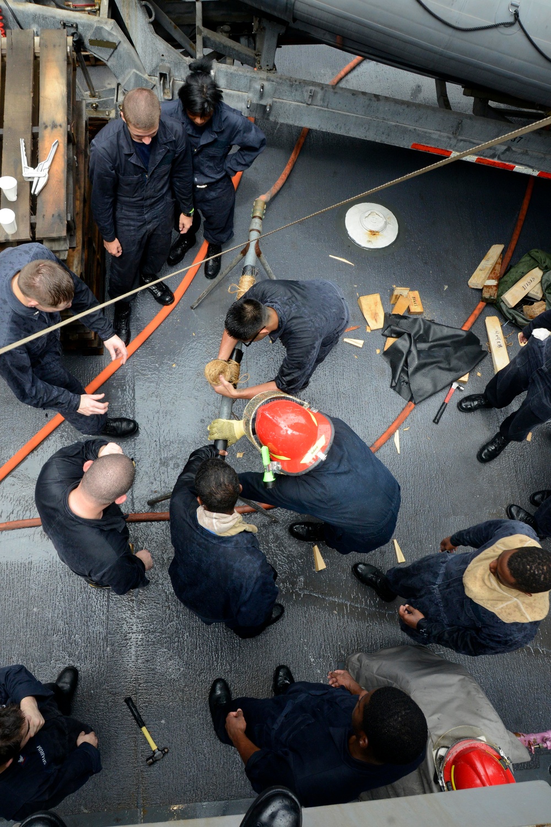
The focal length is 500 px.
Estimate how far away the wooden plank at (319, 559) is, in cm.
383.8
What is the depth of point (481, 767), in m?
2.311
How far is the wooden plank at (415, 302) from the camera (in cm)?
480.1
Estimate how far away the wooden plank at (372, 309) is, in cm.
471.9
